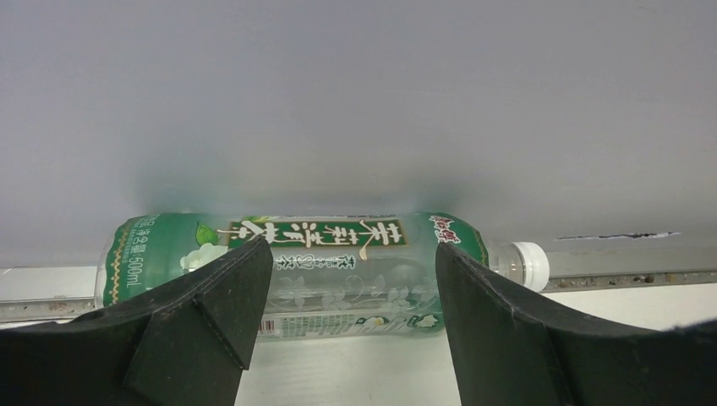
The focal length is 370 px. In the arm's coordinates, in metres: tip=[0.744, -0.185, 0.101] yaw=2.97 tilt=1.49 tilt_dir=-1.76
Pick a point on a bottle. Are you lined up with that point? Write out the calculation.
Bottle: at (352, 287)
Spot straight below the gripper: (344, 272)
Gap right in the image ≈ 0.004 m
Gap up in the image ≈ -0.005 m
Image right, in the arm's axes = (cos(yaw), sin(yaw)) = (cos(2.97), sin(2.97)) = (-0.985, 0.171)
Image up, in the arm's axes = (-sin(yaw), cos(yaw)) = (-0.171, -0.985)
Move = gap right × image right + gap up × image up = 0.004 × (-0.985, 0.171) + (-0.005) × (-0.171, -0.985) = (-0.003, 0.006) m
Target = tip + move = (0.744, -0.185) + (-0.003, 0.006) = (0.741, -0.179) m
Distance to move = √((-0.003)² + 0.006²) = 0.007 m
Lined up (within 0.02 m)? 0.007 < 0.02, so yes
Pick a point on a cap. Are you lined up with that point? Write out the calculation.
Cap: at (533, 255)
Spot straight below the gripper: (344, 272)
Gap right in the image ≈ 0.109 m
Gap up in the image ≈ 0.024 m
Image right, in the arm's axes = (cos(yaw), sin(yaw)) = (cos(2.97), sin(2.97)) = (-0.985, 0.171)
Image up, in the arm's axes = (-sin(yaw), cos(yaw)) = (-0.171, -0.985)
Move = gap right × image right + gap up × image up = 0.109 × (-0.985, 0.171) + 0.024 × (-0.171, -0.985) = (-0.111, -0.005) m
Target = tip + move = (0.744, -0.185) + (-0.111, -0.005) = (0.633, -0.190) m
Distance to move = √((-0.111)² + (-0.005)²) = 0.111 m
Lined up (within 0.02 m)? 0.111 ≥ 0.02, so no
